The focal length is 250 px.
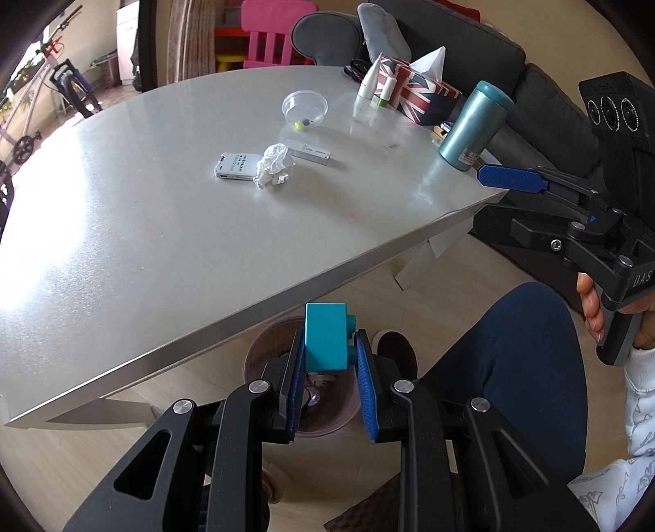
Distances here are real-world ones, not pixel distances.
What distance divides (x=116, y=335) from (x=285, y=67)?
0.641 meters

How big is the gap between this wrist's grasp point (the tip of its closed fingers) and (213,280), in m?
0.110

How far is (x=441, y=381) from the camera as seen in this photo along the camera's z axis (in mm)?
355

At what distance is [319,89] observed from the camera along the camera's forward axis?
15.71 inches

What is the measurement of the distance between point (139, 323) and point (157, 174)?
17.3 cm

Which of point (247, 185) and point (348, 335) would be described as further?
point (247, 185)

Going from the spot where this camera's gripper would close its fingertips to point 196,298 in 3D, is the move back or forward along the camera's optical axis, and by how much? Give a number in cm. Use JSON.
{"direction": "forward", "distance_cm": 4.3}

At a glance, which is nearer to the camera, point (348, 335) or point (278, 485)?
point (348, 335)

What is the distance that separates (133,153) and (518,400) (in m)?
0.549

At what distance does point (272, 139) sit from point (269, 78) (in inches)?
10.53

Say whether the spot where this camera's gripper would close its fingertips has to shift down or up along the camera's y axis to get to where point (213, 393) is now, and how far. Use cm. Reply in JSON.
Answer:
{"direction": "down", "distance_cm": 24.7}

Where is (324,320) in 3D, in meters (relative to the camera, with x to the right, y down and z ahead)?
(-0.003, 0.020, 0.115)

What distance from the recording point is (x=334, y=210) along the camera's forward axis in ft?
0.799

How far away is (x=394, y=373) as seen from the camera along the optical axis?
0.090m

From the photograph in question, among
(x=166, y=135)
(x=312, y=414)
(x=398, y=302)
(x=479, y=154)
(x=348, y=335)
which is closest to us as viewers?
(x=348, y=335)

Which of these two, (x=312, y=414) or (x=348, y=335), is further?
(x=312, y=414)

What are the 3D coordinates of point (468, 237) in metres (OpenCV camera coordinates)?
(0.604, -0.173, 0.973)

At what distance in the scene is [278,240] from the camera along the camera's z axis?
0.213 meters

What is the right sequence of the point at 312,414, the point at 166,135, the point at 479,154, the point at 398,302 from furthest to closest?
the point at 398,302 > the point at 312,414 > the point at 479,154 > the point at 166,135

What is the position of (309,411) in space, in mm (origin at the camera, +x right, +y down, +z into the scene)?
(-50, 314, 534)

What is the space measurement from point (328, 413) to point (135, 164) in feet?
1.774

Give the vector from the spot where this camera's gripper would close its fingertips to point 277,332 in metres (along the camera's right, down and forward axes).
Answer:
(-0.100, 0.068, 0.332)

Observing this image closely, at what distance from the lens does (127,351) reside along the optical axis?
0.140 meters

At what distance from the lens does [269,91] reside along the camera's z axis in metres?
0.356

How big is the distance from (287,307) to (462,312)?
75.7cm

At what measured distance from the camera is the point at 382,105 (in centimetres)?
41.0

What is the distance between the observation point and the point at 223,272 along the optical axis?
188mm
